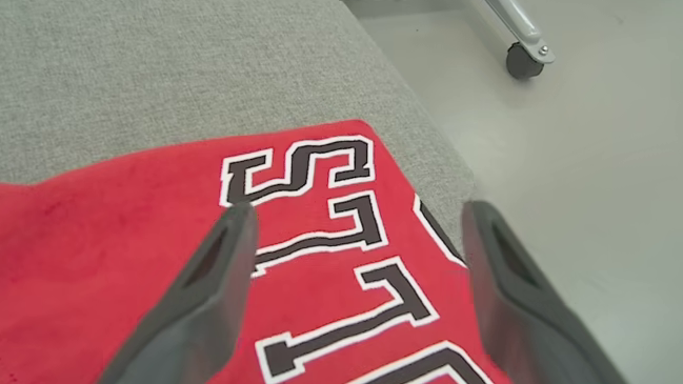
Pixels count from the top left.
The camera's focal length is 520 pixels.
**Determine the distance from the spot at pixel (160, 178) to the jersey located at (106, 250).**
1.3 inches

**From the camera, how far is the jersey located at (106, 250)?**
6.4 inches

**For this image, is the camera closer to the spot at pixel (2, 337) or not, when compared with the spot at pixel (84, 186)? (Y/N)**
Y

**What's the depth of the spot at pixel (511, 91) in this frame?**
31.5 inches

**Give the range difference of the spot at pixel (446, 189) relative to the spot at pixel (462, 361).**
2.5 inches

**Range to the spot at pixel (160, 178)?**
7.3 inches

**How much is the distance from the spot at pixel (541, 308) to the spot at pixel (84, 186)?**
5.9 inches

